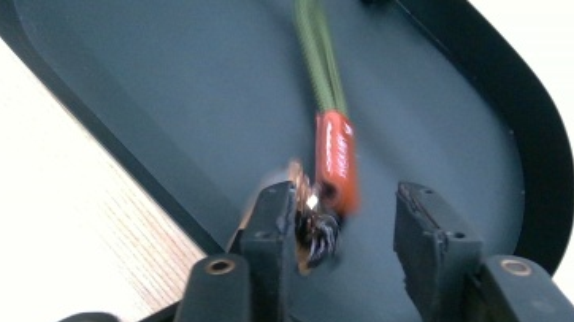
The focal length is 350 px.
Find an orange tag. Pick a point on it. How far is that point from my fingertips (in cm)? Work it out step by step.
Where the fingertips would meet: pixel (343, 210), depth ≈ 11.2 cm
Orange tag: pixel (336, 180), depth ≈ 14.4 cm
Ahead = object depth - fingertip depth = 14.4 - 11.2 = 3.2 cm
Right of the fingertips ≈ 0.0 cm
Down from the fingertips ≈ -1.1 cm
Straight-line distance = sqrt(ahead^2 + right^2 + down^2) = sqrt(3.2^2 + 0.0^2 + (-1.1)^2) = 3.4 cm
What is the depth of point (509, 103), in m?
0.168
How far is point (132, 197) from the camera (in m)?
0.156
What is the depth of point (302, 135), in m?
0.167
